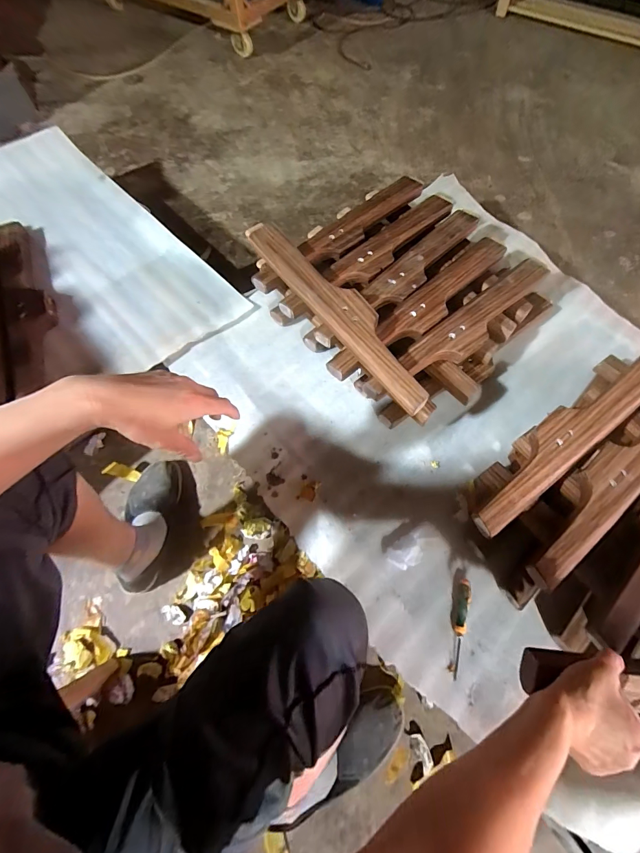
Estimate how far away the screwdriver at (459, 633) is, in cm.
59.4
